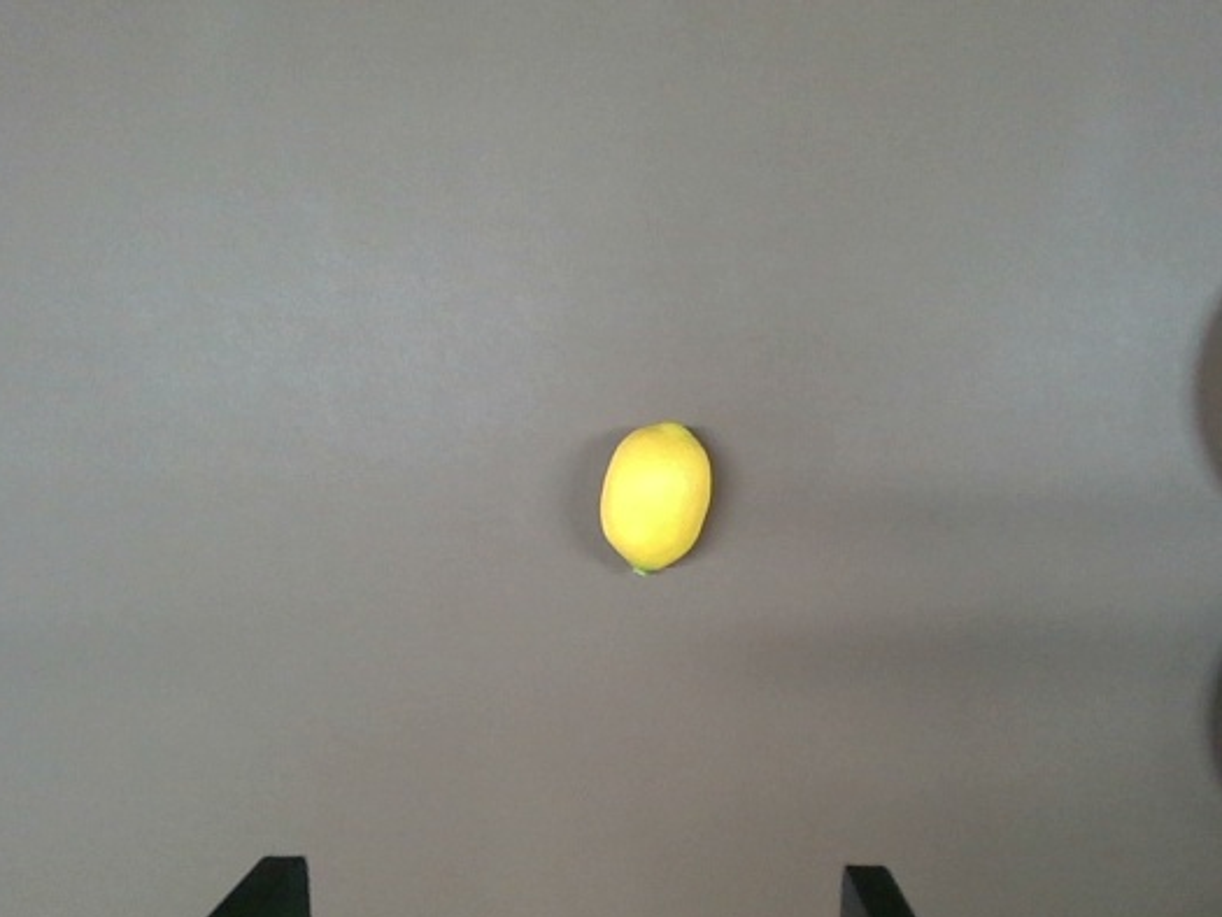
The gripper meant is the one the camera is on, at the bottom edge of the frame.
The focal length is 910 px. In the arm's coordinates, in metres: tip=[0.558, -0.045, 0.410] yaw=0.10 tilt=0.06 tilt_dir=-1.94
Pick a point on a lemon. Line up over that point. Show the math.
Lemon: at (655, 494)
Where the gripper would land: (635, 575)
Gap right in the picture ≈ 0.013 m
Gap up in the picture ≈ 0.054 m
Picture right, in the arm's axes = (cos(yaw), sin(yaw)) = (cos(0.10), sin(0.10)) = (0.995, 0.100)
Picture up, in the arm's axes = (-sin(yaw), cos(yaw)) = (-0.100, 0.995)
Move = gap right × picture right + gap up × picture up = 0.013 × (0.995, 0.100) + 0.054 × (-0.100, 0.995) = (0.008, 0.055) m
New position = tip + move = (0.558, -0.045) + (0.008, 0.055) = (0.566, 0.010) m
Distance to move = √(0.008² + 0.055²) = 0.056 m
Already lined up (within 0.02 m)? 0.056 ≥ 0.02, so no
